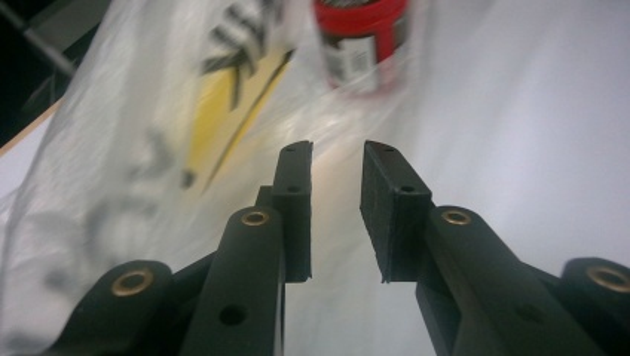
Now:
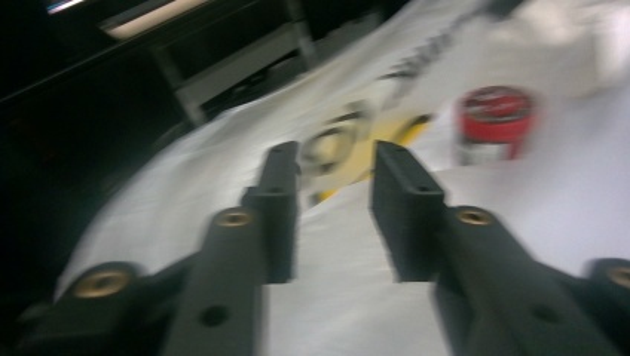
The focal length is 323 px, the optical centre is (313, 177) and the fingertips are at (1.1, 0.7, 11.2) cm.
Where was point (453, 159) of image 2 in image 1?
[326, 73]
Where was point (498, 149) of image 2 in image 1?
[369, 43]
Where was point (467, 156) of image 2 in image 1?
[336, 60]
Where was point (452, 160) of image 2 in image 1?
[326, 77]
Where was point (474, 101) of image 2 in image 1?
out of view
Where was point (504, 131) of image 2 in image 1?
[372, 15]
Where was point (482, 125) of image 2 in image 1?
[346, 12]
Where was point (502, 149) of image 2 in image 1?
[374, 42]
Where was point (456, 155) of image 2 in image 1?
[325, 62]
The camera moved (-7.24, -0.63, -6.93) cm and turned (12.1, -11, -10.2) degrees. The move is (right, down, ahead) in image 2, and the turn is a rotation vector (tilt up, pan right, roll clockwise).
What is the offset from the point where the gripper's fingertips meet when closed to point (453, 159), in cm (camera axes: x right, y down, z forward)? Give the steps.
Match in image 1: (326, 73)
Lens distortion: small
Without the rotation = (326, 73) rotated by (-12.1, 11, 10.2) degrees = (400, 152)
Shift in x = 400 - 453 = -53 px
Pixels from centre = 400 - 313 = 87 px
Depth = (focal length × move right - pixels from centre × move ahead) / shift = (323 × (-7.24) - 87 × (-6.93)) / (-53) = (-2338.52 - (-602.91)) / (-53) = -1735.61 / (-53) = 32.7 cm
Right of the camera ≈ 14.4 cm
Down from the camera ≈ -1.8 cm
From the fingertips = (right, down, depth) - fingertips = (14.4, -1.8, 32.7) - (1.1, 0.7, 11.2) = (13.3, -2.5, 21.5) cm
If I closed now, would that point be between the fingertips? no
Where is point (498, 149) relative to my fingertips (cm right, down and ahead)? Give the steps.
Match in image 1: (369, 43)
Lens distortion: small
Without the rotation = (369, 43) rotated by (-12.1, 11, 10.2) degrees = (448, 129)
Shift in x = 448 - 498 = -50 px
Pixels from centre = 448 - 313 = 135 px
Depth = (focal length × move right - pixels from centre × move ahead) / shift = (323 × (-7.24) - 135 × (-6.93)) / (-50) = (-2338.52 - (-935.55)) / (-50) = -1402.97 / (-50) = 28.1 cm
Right of the camera ≈ 16.3 cm
Down from the camera ≈ -2.5 cm
From the fingertips = (right, down, depth) - fingertips = (16.3, -2.5, 28.1) - (1.1, 0.7, 11.2) = (15.2, -3.2, 16.9) cm
If I closed now, would that point be between the fingertips? no
